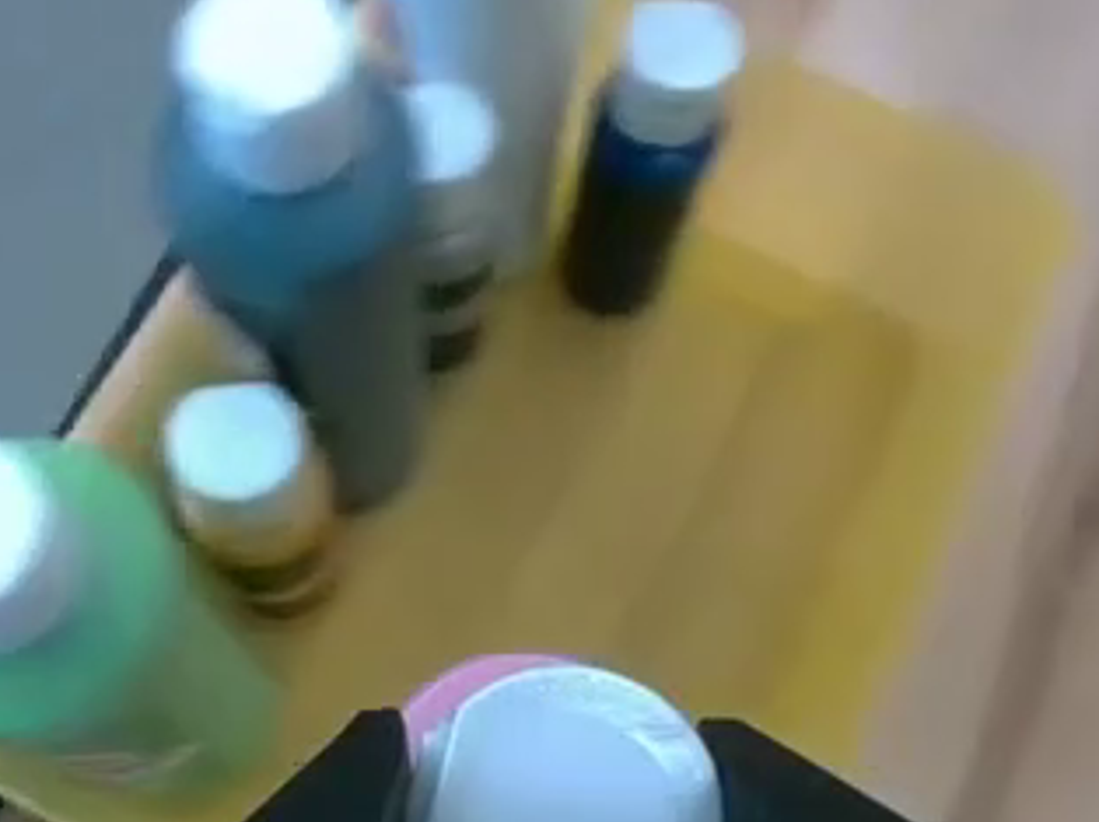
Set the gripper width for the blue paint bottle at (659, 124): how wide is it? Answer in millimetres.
29 mm

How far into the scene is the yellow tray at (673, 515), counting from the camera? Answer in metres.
0.327 m

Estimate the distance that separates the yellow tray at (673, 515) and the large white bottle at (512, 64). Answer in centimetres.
13.5 cm

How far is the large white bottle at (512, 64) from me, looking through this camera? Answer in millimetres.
247 mm

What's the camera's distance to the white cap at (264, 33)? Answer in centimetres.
17.4 cm

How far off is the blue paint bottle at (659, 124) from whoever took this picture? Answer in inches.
10.3 in

